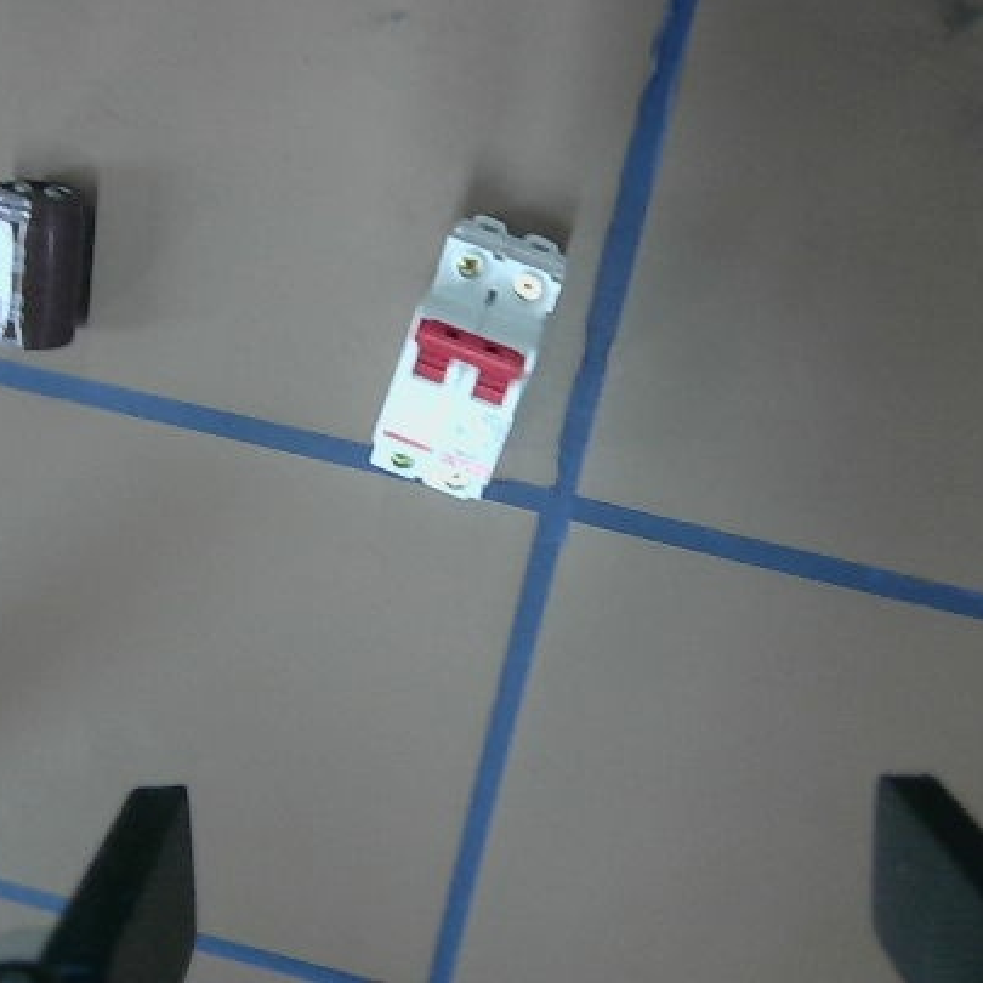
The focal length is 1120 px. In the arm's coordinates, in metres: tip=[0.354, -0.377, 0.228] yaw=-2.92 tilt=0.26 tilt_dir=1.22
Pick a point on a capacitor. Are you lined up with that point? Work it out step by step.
Capacitor: pixel (37, 219)
Going straight down, the gripper lands at: (572, 358)
Error right in the image ≈ -0.169 m
Error up in the image ≈ 0.048 m
Image right, in the arm's axes = (cos(yaw), sin(yaw)) = (cos(-2.92), sin(-2.92)) = (-0.976, -0.220)
Image up, in the arm's axes = (-sin(yaw), cos(yaw)) = (0.220, -0.976)
Move = error right × image right + error up × image up = -0.169 × (-0.976, -0.220) + 0.048 × (0.220, -0.976) = (0.176, -0.010) m
Target = tip + move = (0.354, -0.377) + (0.176, -0.010) = (0.530, -0.387) m
Distance to move = √(0.176² + (-0.010)²) = 0.176 m
Lined up (within 0.02 m)? 0.176 ≥ 0.02, so no
